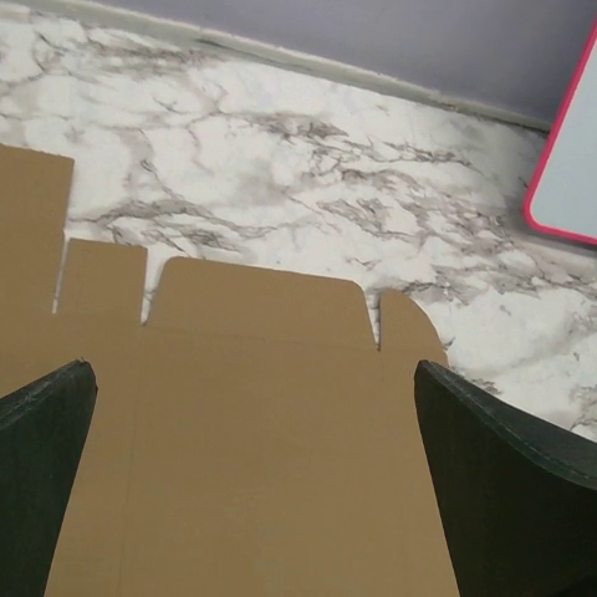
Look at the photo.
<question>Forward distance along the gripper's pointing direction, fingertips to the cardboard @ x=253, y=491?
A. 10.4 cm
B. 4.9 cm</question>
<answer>B</answer>
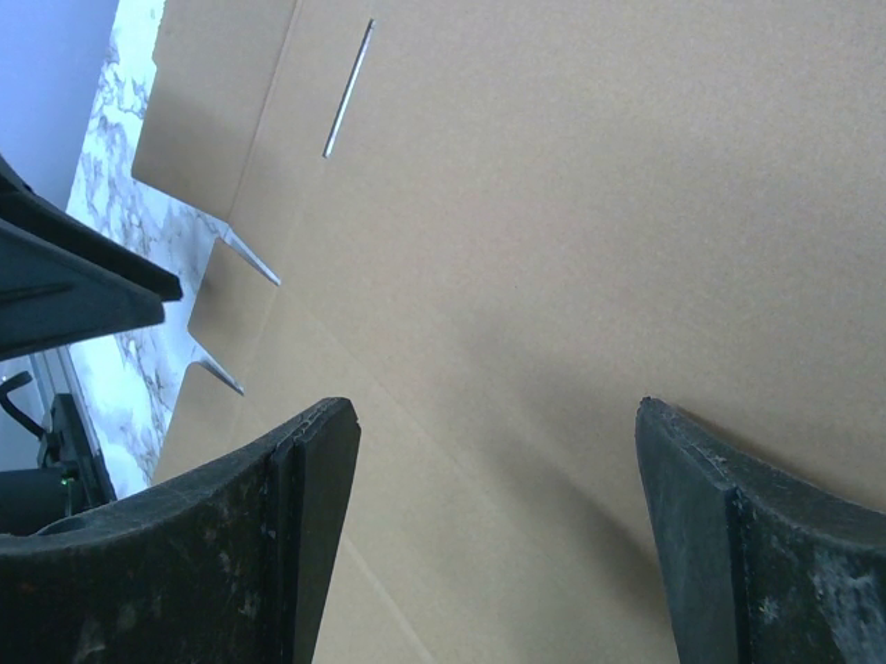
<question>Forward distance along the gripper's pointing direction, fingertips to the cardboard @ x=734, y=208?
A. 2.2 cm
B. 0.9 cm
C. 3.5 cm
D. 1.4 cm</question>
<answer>C</answer>
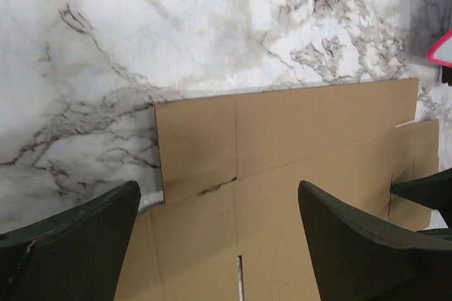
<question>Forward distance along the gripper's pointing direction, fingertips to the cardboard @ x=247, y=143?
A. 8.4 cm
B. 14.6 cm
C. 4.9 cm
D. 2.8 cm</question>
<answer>C</answer>
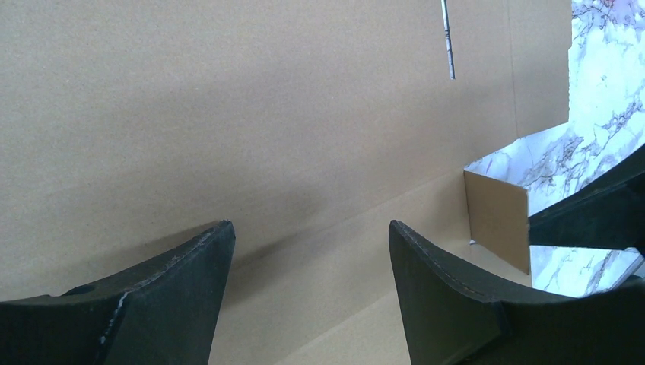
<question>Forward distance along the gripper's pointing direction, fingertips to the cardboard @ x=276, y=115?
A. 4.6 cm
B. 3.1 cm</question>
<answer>A</answer>
